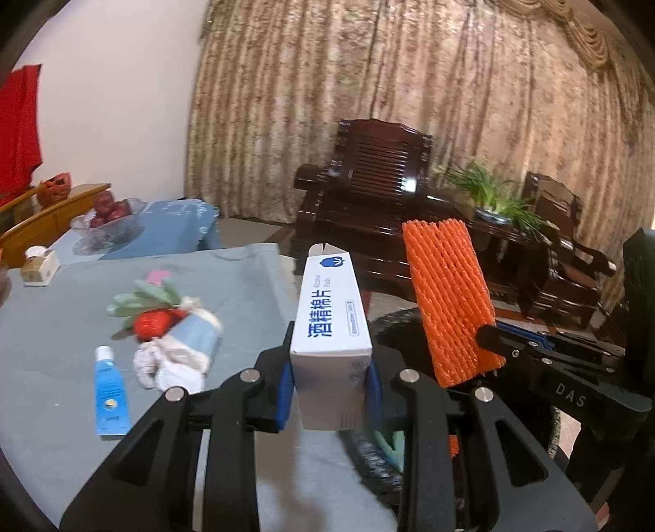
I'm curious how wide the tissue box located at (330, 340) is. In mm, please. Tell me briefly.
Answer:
The tissue box located at (330, 340) is roughly 31mm across.
